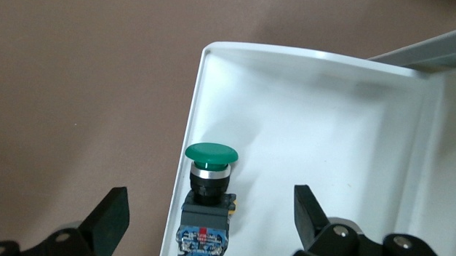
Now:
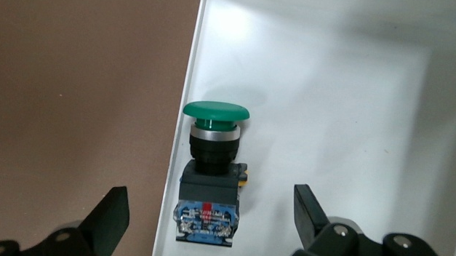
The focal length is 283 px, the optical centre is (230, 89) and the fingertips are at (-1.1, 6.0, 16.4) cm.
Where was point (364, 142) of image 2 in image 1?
[331, 177]
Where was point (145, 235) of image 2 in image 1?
[150, 248]
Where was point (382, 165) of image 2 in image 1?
[346, 196]
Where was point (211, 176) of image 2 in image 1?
[206, 206]
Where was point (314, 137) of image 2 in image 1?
[290, 173]
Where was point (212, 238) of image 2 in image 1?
out of view
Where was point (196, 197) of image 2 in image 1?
[194, 223]
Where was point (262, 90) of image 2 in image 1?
[250, 134]
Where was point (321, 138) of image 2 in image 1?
[296, 174]
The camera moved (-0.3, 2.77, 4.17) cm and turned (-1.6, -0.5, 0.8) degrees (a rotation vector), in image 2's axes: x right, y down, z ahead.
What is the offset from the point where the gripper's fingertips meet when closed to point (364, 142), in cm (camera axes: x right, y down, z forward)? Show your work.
Same point in image 1: (331, 177)
Lens distortion: small
Without the rotation = (331, 177) rotated by (1.6, 0.5, -0.8) degrees = (334, 167)
Shift in x = 334 - 364 = -30 px
Pixels from centre = 334 - 230 = 104 px
Depth = (focal length · move right - pixels from centre · move ahead) / shift = (283 · (-0.3) - 104 · 4.17) / (-30) = (-84.9 - 433.68) / (-30) = -518.58 / (-30) = 17.3 cm
Right of the camera = (x - centre x) · depth / focal length = (364 - 230) · 17.3 / 283 = 8.2 cm
Down from the camera = (y - centre y) · depth / focal length = (142 - 89) · 17.3 / 283 = 3.2 cm
From the fingertips = (right, down, depth) - fingertips = (8.2, 3.2, 17.3) - (-1.1, 6.0, 16.4) = (9.3, -2.8, 0.9) cm
Is that point where the fingertips would close? no
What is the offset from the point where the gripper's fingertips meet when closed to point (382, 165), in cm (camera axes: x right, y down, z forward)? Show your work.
Same point in image 1: (346, 196)
Lens distortion: small
Without the rotation = (346, 196) rotated by (1.6, 0.5, -0.8) degrees = (349, 186)
Shift in x = 349 - 382 = -33 px
Pixels from centre = 349 - 230 = 119 px
Depth = (focal length · move right - pixels from centre · move ahead) / shift = (283 · (-0.3) - 119 · 4.17) / (-33) = (-84.9 - 496.23) / (-33) = -581.13 / (-33) = 17.6 cm
Right of the camera ≈ 9.6 cm
Down from the camera ≈ 4.8 cm
From the fingertips = (right, down, depth) - fingertips = (9.6, 4.8, 17.6) - (-1.1, 6.0, 16.4) = (10.7, -1.2, 1.2) cm
Is that point where the fingertips would close? no
